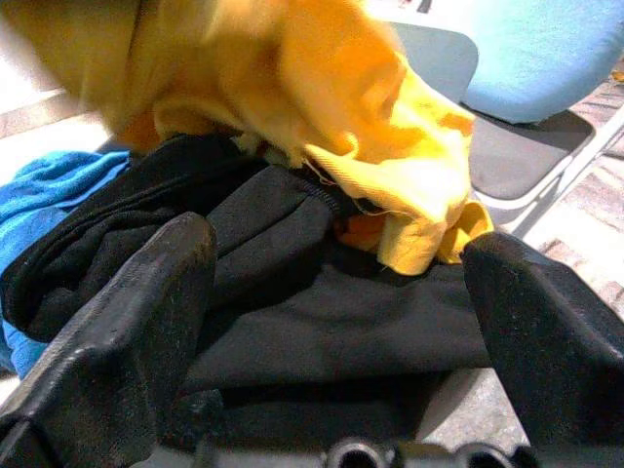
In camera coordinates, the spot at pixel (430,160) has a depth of 24.2 cm.
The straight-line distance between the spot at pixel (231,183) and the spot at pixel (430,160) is 12.6 cm.
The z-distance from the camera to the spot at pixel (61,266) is 15.9 cm.
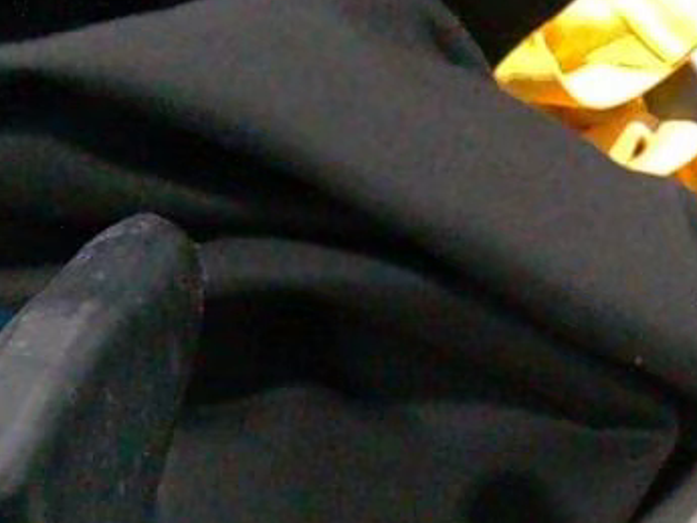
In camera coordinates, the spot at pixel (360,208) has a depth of 14.7 cm.
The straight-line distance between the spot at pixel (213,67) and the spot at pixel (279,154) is 1.9 cm.
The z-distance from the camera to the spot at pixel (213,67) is 14.1 cm.
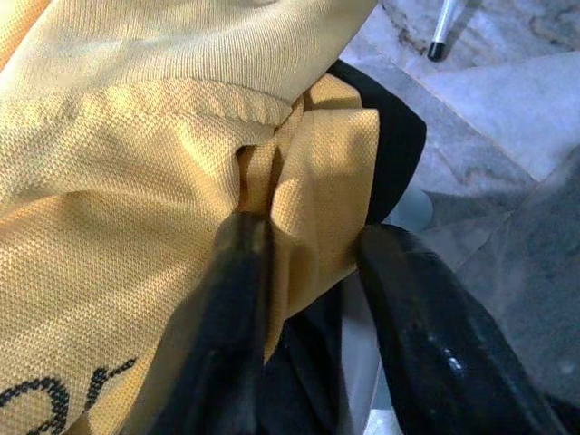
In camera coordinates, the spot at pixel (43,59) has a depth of 8.6 cm.
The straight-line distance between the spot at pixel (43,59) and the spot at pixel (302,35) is 6.9 cm.
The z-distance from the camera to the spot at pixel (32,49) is 8.8 cm.
